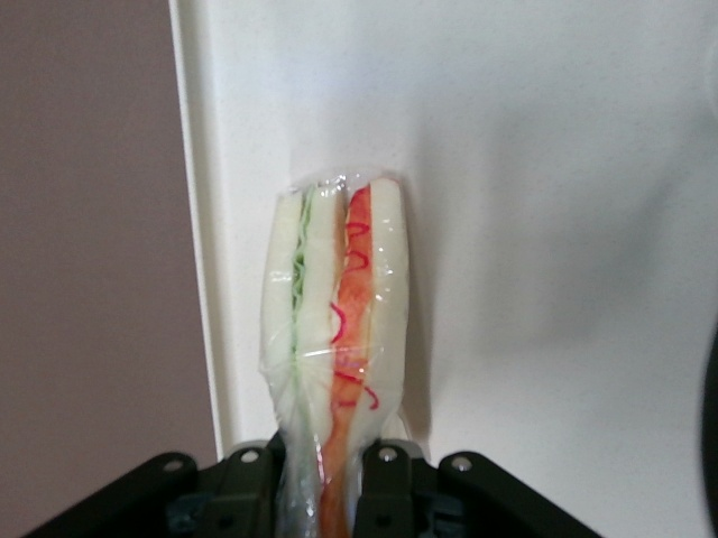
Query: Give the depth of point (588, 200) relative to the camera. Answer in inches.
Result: That's 6.6 inches.
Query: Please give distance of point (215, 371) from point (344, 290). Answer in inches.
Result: It's about 4.3 inches.
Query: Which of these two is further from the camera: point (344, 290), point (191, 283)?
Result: Point (191, 283) is further.
